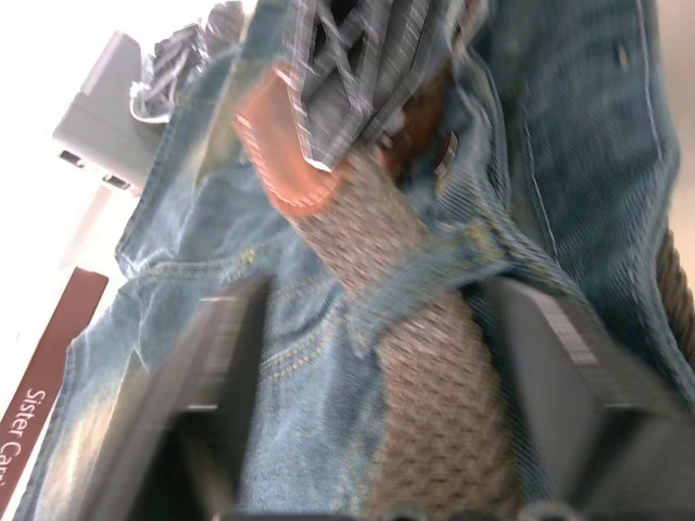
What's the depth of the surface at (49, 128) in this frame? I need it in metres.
0.440m
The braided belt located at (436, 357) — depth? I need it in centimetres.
9.8cm
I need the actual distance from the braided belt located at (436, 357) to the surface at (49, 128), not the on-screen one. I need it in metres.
0.502m
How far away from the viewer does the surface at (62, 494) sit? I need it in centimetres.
28.5cm
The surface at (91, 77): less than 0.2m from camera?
Nope
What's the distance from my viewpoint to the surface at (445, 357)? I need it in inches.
3.8in
